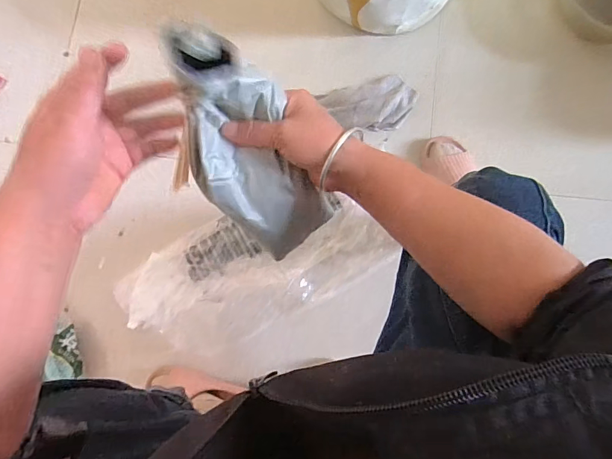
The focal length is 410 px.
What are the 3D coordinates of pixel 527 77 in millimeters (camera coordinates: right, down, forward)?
(474, -325, 807)

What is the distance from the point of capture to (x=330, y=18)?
0.921 metres

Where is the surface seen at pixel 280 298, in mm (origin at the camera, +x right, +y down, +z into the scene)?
(-41, 128, 797)

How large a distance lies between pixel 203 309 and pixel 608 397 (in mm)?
746

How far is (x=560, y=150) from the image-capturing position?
792 millimetres

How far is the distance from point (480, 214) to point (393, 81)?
0.630m

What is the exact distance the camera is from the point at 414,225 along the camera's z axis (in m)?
0.317

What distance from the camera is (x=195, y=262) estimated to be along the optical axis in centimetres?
84.0

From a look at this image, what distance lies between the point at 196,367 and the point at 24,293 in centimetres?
55.9

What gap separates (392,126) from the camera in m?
0.818

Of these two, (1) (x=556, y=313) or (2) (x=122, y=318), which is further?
(2) (x=122, y=318)

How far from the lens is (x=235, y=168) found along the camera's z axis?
36.0 centimetres

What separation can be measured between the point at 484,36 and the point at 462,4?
0.092m

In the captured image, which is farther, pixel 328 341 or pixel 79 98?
pixel 328 341

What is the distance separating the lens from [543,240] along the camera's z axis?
275 millimetres

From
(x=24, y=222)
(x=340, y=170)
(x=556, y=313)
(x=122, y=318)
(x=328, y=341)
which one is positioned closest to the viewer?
(x=556, y=313)

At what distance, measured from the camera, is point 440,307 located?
36.3cm

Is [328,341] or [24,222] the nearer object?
[24,222]

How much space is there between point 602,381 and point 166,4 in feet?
3.983

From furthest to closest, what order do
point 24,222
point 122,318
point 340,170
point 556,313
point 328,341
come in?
point 122,318 → point 328,341 → point 340,170 → point 24,222 → point 556,313

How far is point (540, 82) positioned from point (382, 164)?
0.700 metres

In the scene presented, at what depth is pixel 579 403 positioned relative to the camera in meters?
0.118

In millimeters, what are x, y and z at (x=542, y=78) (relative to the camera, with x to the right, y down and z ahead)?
(502, -322, 798)
